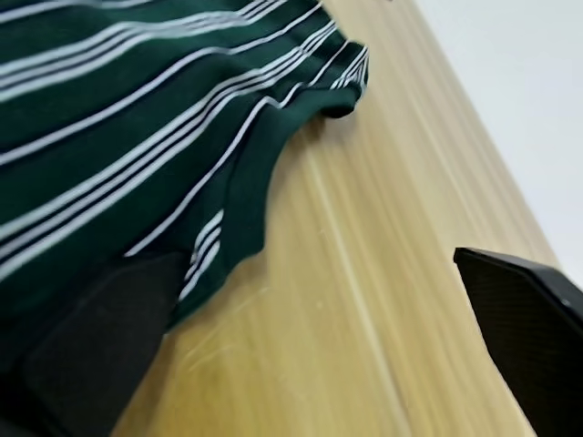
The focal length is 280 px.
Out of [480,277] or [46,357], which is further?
[480,277]

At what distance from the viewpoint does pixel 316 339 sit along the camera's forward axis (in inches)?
4.94

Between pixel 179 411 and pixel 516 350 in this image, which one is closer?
pixel 516 350

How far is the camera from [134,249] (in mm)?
79

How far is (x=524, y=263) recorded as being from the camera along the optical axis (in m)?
0.066

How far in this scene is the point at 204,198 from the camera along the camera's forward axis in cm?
9.2

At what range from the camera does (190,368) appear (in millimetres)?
98

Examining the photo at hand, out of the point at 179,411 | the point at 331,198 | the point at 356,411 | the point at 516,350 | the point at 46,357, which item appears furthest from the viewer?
the point at 331,198

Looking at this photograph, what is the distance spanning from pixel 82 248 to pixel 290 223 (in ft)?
0.289

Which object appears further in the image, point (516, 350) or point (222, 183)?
point (222, 183)

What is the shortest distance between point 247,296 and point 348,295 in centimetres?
5.6

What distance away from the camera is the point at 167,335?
0.099 meters

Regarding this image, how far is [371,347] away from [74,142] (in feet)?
0.482

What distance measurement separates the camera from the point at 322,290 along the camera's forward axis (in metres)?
0.138

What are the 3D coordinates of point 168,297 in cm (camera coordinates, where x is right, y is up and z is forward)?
(-3.5, -1.7, 7.5)

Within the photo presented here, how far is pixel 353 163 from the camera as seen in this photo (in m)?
0.194

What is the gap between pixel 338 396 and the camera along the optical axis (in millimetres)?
121

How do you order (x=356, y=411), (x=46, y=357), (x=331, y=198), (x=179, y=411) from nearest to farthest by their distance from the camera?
(x=46, y=357), (x=179, y=411), (x=356, y=411), (x=331, y=198)

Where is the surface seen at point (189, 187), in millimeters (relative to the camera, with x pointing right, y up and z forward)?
(-35, 16, 89)

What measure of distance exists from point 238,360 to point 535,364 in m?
0.089

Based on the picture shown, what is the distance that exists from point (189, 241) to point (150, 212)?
0.014 metres

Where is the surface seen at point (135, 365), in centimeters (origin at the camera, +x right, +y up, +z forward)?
(-3.8, -3.1, 6.5)

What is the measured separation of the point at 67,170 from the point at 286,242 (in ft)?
0.287
